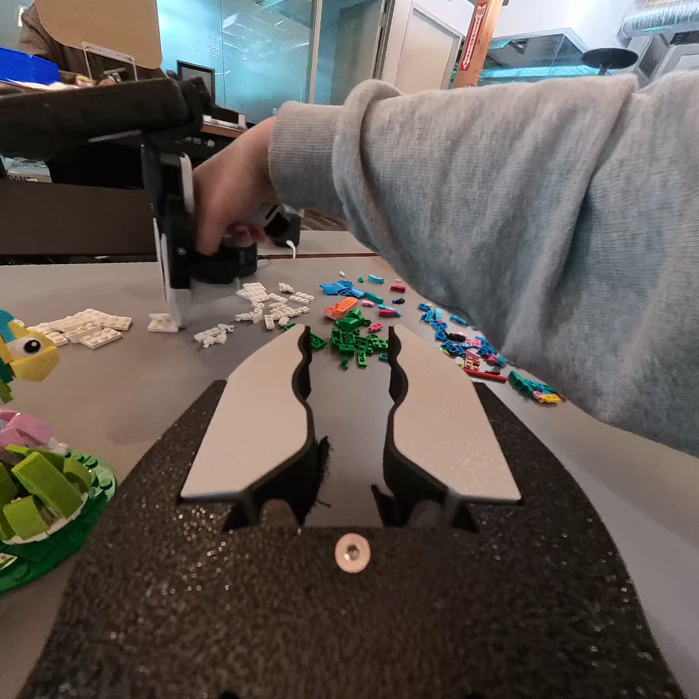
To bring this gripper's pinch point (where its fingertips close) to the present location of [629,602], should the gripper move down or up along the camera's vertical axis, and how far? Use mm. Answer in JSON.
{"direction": "down", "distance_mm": 51}

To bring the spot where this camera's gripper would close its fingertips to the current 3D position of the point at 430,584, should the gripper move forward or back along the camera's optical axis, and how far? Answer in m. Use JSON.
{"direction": "back", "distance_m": 0.098}

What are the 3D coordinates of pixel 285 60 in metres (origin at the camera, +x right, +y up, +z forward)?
(-0.684, 3.098, 3.141)

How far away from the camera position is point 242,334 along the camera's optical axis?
0.295m

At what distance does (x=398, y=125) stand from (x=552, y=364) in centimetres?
15.8

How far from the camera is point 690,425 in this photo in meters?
0.118

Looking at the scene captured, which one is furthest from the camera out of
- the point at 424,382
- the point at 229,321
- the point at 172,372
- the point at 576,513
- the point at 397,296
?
the point at 397,296

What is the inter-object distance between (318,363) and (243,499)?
21.7cm

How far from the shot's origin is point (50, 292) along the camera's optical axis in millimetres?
292

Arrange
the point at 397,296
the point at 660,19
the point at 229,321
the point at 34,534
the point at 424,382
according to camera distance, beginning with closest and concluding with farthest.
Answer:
the point at 424,382
the point at 34,534
the point at 229,321
the point at 397,296
the point at 660,19

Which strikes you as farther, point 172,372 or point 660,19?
point 660,19

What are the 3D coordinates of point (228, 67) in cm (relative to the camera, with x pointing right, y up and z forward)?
(-120.9, 281.6, 292.9)

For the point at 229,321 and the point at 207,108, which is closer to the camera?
the point at 207,108

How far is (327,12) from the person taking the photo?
3.412 metres

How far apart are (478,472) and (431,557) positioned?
24 mm

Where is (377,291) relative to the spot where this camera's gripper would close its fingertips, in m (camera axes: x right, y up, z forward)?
(0.043, 0.081, 0.311)

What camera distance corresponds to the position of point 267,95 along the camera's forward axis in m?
3.225

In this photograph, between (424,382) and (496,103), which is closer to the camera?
(424,382)

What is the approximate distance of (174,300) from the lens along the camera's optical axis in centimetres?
24.9

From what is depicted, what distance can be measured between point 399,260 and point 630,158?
12.0cm

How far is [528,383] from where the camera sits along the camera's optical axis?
0.300m

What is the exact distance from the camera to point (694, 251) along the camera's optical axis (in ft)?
0.332

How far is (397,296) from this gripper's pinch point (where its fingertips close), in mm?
325

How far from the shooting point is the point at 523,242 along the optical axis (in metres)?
0.143

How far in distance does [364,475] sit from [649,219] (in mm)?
185

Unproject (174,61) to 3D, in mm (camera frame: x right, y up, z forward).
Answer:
(-1592, 2622, 2669)
